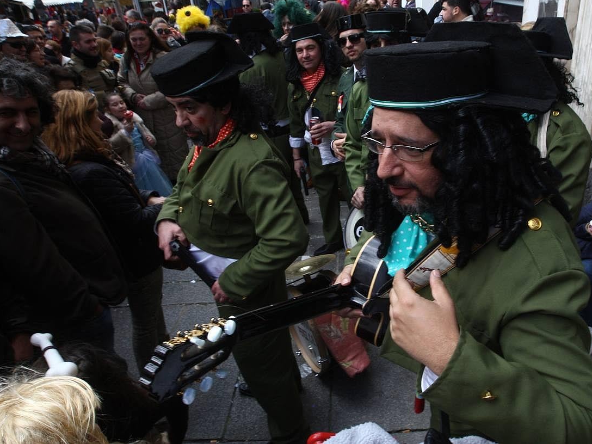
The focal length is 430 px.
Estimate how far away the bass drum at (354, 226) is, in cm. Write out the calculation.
Edge pixels: (361, 210), (345, 248)
Physical size ≈ 32.4 cm
Size in the image = √((361 - 345)² + (248 - 210)²) = 41 px
Depth = focal length · physical size / size in the image = 430 · 32.4 / 41 = 339.8 cm
